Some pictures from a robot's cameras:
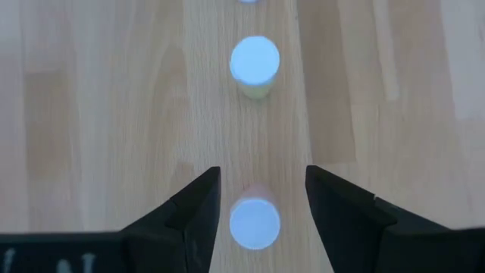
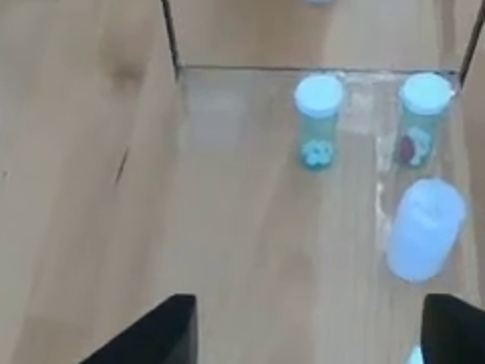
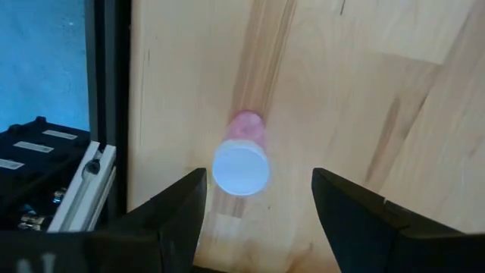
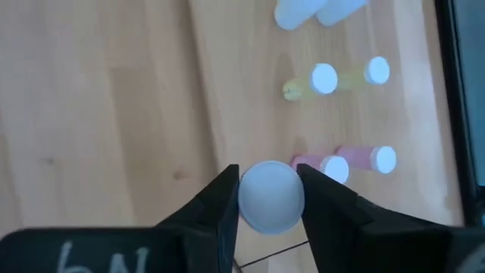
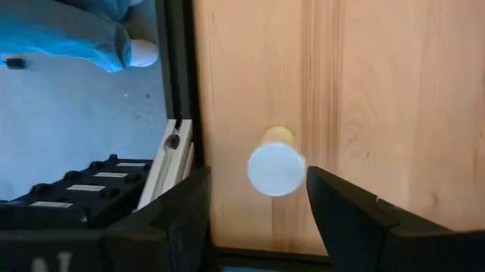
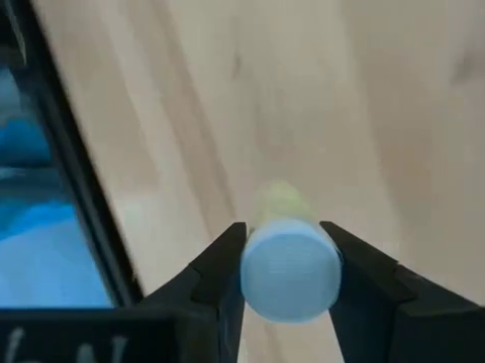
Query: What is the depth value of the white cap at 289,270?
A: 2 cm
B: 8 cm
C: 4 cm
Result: B
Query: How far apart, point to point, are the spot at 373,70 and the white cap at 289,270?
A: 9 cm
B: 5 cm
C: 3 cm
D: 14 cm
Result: D
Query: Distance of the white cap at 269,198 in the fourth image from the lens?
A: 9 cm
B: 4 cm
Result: A
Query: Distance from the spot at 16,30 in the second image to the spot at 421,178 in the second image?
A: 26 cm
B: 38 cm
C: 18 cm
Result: B
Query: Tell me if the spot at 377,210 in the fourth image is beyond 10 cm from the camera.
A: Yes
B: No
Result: B
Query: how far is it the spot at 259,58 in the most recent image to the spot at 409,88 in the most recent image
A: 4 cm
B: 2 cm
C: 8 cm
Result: C
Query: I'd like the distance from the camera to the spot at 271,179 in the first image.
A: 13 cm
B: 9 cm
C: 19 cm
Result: C
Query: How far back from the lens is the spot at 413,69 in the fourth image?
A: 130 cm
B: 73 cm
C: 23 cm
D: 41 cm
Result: D
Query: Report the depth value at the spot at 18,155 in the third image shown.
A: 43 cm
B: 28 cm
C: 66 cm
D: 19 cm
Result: B
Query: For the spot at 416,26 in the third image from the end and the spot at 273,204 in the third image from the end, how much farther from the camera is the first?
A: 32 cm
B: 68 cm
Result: A
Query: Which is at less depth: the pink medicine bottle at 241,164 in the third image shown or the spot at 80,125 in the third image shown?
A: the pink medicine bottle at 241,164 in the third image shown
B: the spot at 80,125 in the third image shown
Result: A
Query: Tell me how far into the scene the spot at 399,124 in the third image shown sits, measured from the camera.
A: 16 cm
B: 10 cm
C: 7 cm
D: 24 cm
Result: A
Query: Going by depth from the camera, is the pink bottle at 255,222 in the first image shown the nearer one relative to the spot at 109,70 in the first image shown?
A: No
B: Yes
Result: B
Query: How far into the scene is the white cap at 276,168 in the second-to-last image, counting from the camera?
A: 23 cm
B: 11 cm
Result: B
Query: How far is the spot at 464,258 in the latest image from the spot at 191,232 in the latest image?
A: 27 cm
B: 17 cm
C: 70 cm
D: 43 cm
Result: B
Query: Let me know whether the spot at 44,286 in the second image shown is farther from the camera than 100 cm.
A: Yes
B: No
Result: B
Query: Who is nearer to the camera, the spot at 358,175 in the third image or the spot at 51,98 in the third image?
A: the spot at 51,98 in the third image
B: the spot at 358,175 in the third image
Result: B
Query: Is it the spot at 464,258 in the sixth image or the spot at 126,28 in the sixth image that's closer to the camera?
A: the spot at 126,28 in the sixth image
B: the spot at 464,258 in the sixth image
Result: B
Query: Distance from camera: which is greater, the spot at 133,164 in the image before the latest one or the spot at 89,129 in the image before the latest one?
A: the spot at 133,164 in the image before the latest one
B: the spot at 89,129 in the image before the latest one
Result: B
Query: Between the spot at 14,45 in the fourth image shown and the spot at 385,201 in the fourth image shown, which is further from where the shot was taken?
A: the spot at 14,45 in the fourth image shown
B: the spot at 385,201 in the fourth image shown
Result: B
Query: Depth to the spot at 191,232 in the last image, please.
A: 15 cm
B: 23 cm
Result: B
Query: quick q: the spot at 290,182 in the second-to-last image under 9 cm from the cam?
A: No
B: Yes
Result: A
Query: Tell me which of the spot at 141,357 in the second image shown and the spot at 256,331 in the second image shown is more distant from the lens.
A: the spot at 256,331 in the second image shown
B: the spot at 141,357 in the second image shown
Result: A
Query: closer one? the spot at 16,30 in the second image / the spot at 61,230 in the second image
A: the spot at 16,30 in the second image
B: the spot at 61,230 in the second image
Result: B
